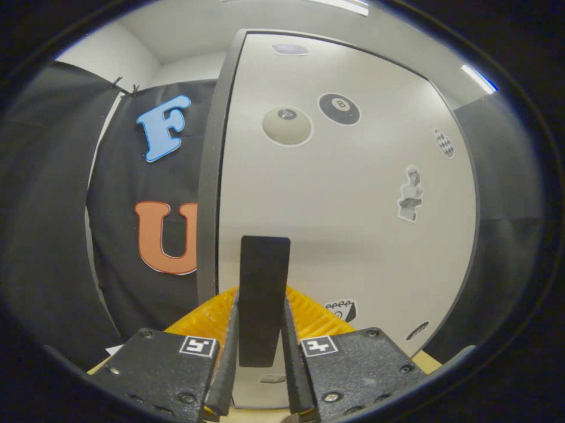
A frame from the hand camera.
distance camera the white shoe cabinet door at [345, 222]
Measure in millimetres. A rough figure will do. Roughly 166 mm.
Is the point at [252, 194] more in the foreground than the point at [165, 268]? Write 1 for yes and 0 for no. 1
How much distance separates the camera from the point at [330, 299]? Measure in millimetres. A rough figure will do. I'd estimate 162 mm.
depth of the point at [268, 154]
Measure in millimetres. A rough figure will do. Its depth is about 159 mm.
